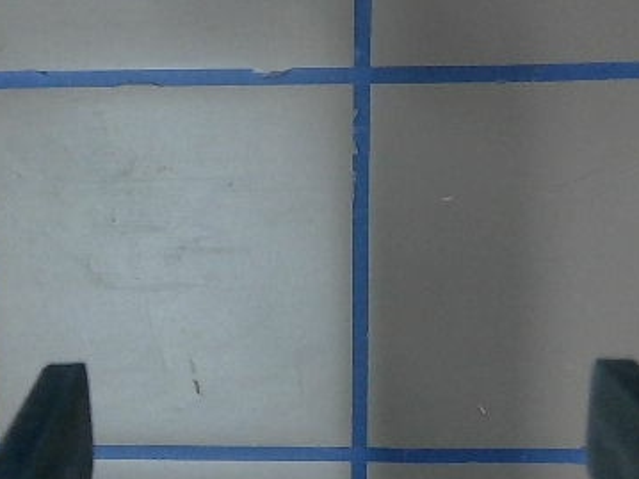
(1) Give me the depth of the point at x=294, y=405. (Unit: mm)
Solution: 528mm
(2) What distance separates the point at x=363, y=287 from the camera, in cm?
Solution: 51.0cm
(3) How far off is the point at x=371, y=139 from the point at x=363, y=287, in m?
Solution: 0.090m
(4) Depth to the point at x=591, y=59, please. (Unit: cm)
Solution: 47.7cm
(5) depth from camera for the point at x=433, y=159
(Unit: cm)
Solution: 49.1cm
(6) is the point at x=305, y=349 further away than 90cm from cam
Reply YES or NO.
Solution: NO
